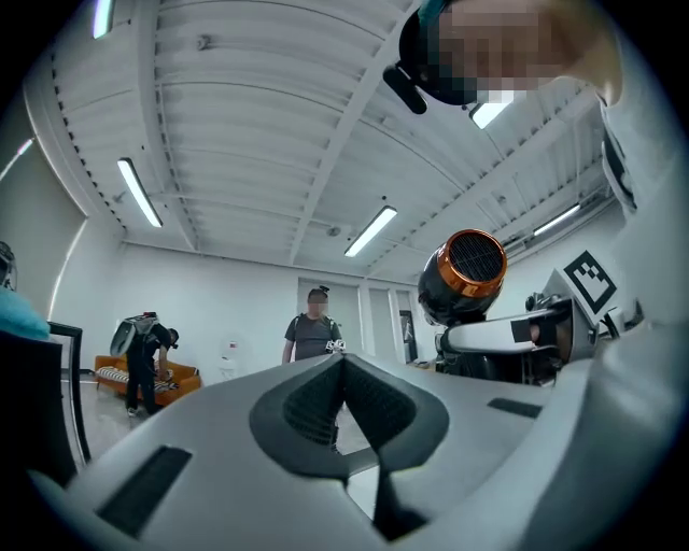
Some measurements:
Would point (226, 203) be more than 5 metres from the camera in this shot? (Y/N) N
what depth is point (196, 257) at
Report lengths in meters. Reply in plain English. About 2.50 metres.
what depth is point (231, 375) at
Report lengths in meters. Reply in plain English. Depth: 1.92 metres.
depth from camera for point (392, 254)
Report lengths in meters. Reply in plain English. I'd say 3.23 metres.
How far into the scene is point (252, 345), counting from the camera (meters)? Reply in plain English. I'd estimate 2.50 metres.
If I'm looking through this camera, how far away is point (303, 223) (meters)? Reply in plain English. The depth is 2.19 metres.
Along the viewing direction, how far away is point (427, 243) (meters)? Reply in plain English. 3.11 metres from the camera.
